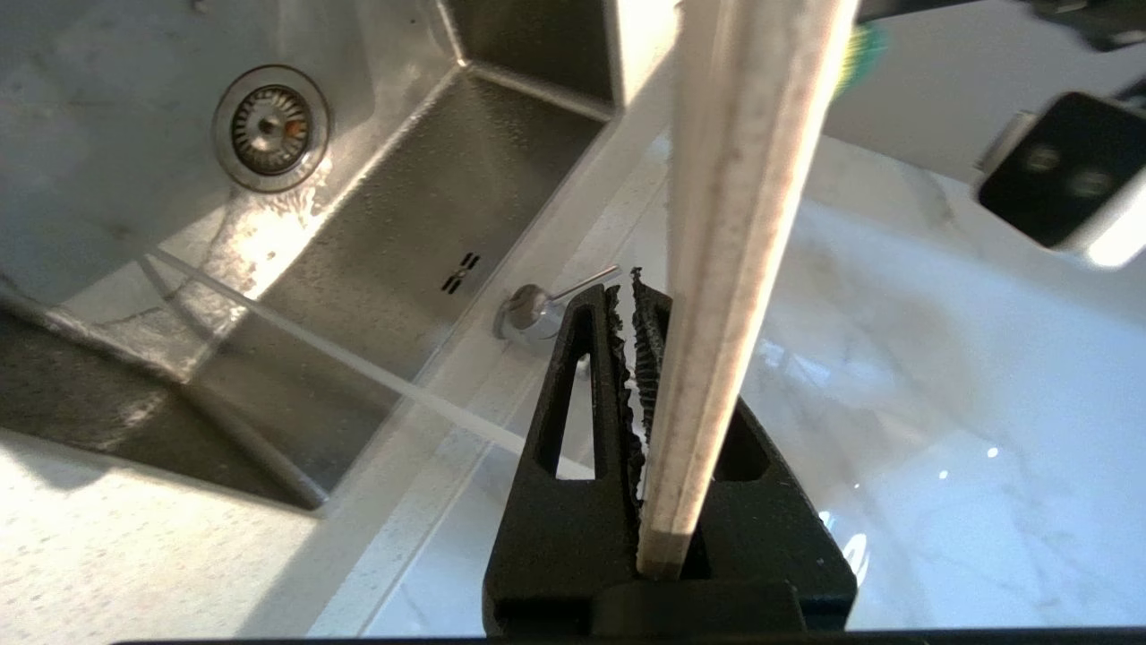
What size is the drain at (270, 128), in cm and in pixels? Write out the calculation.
Actual size ≈ 11.2 cm
Opposite edges: (270, 65), (270, 191)
Size in pixels = 191 - 65 = 126 px
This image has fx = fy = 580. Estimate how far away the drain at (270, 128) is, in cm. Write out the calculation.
Depth = focal length * actual size / size in pixels = 580 * 11.2 / 126 = 51.6 cm
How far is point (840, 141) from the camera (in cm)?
72.2
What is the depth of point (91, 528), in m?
0.298
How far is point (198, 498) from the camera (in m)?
0.353
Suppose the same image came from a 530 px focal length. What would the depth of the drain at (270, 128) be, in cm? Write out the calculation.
Depth = focal length * actual size / size in pixels = 530 * 11.2 / 126 = 47.1 cm
